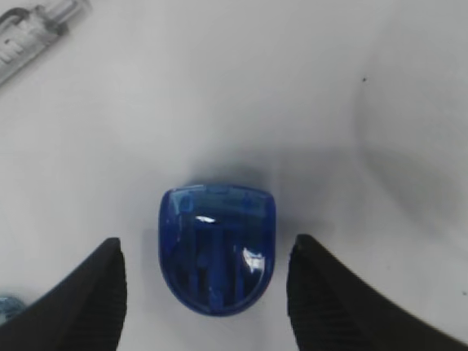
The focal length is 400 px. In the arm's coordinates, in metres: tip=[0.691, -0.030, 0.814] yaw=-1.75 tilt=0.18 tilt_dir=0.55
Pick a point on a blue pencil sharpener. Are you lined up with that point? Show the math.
Blue pencil sharpener: pixel (217, 228)
Going straight down, the gripper lands at: (205, 244)
Error right in the image ≈ 0.004 m
Error up in the image ≈ 0.005 m
Image right, in the arm's axes = (cos(yaw), sin(yaw)) = (cos(-1.75), sin(-1.75)) = (-0.178, -0.984)
Image up, in the arm's axes = (-sin(yaw), cos(yaw)) = (0.984, -0.178)
Move = error right × image right + error up × image up = 0.004 × (-0.178, -0.984) + 0.005 × (0.984, -0.178) = (0.004, -0.005) m
New position = tip + move = (0.691, -0.030) + (0.004, -0.005) = (0.695, -0.035) m
Distance to move = √(0.004² + (-0.005)²) = 0.006 m
Lined up (within 0.02 m)? 0.006 < 0.02, so yes
